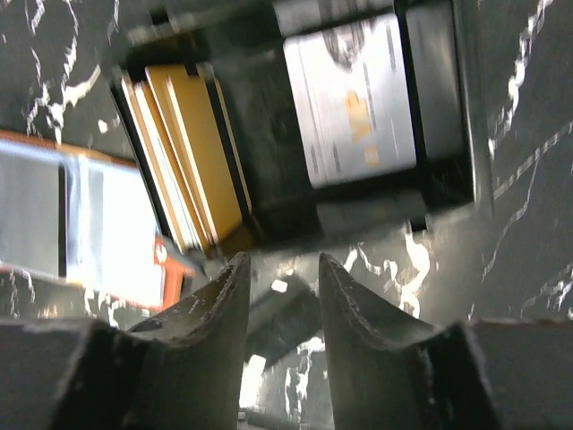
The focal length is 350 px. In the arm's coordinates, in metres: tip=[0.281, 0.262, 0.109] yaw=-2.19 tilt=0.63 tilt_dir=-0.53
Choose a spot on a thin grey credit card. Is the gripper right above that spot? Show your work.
Thin grey credit card: at (346, 75)
Spot straight below the gripper: (289, 249)
Offset right in the image ≈ 0.031 m
Offset up in the image ≈ 0.086 m
Image right, in the arm's axes = (cos(yaw), sin(yaw)) = (cos(-2.19), sin(-2.19)) = (-0.580, -0.814)
Image up, in the arm's axes = (-sin(yaw), cos(yaw)) = (0.814, -0.580)
Move = offset right · image right + offset up · image up = 0.031 · (-0.580, -0.814) + 0.086 · (0.814, -0.580) = (0.052, -0.075) m
Target = tip + move = (0.281, 0.262) + (0.052, -0.075) = (0.333, 0.187) m
Length of the move = √(0.052² + (-0.075)²) = 0.091 m
Lined up (within 0.02 m)? 0.091 ≥ 0.02, so no
